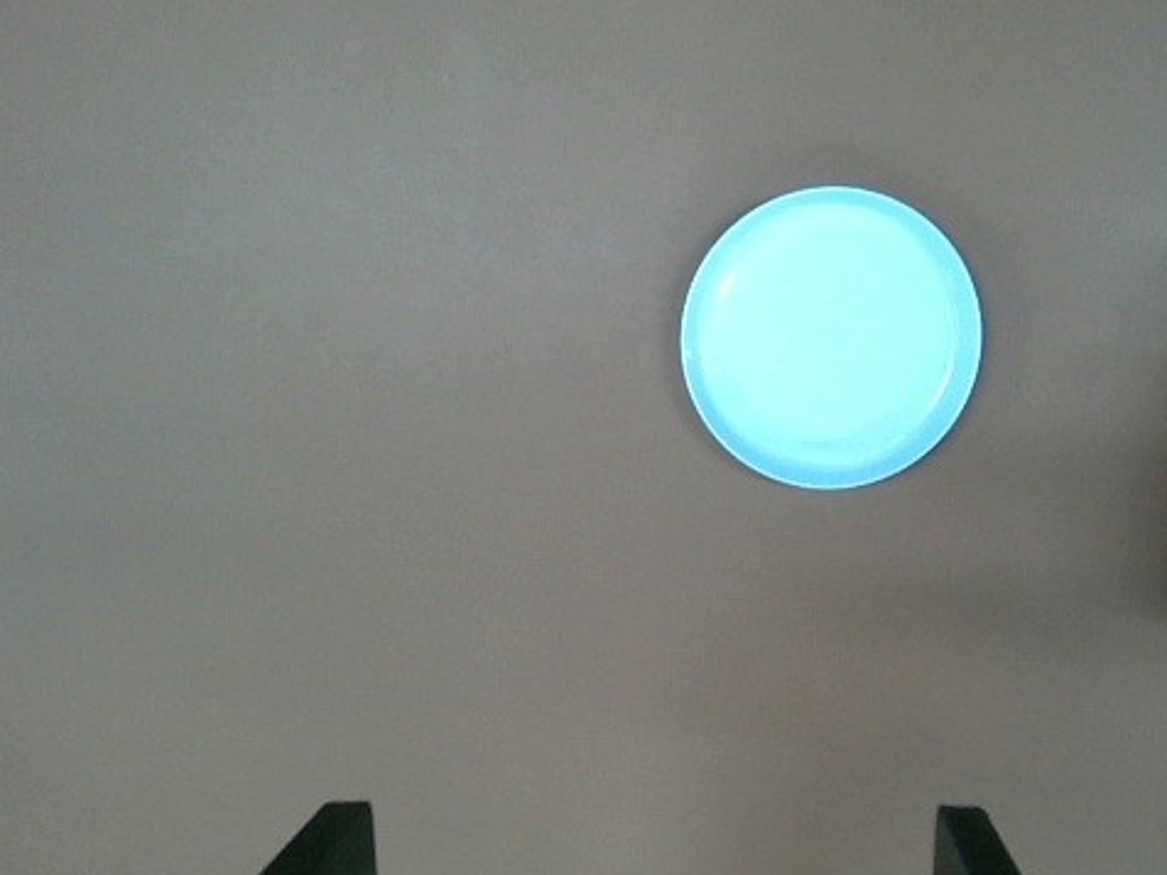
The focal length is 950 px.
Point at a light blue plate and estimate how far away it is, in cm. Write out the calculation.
Location: (834, 324)
Edge pixels: (832, 187), (832, 488)
Size in pixels = 488 - 187 = 301 px
True size ≈ 18.6 cm
Distance from the camera = focal length · true size / size in pixels = 950 · 18.6 / 301 = 58.7 cm
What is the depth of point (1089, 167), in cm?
57.9
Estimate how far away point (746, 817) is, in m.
0.674
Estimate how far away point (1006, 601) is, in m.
0.633
